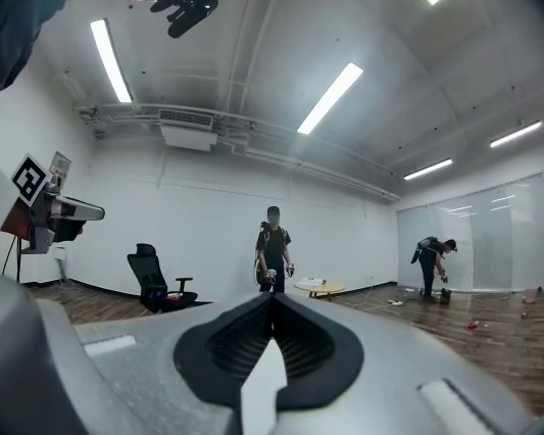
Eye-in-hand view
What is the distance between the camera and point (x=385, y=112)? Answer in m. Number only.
2.027
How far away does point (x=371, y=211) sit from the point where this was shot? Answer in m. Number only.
3.534
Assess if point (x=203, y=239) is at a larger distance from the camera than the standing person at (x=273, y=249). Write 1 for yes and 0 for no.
1
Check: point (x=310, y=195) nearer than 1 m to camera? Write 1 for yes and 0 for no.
0
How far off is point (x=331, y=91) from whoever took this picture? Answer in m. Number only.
1.252
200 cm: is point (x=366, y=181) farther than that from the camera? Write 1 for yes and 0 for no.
1
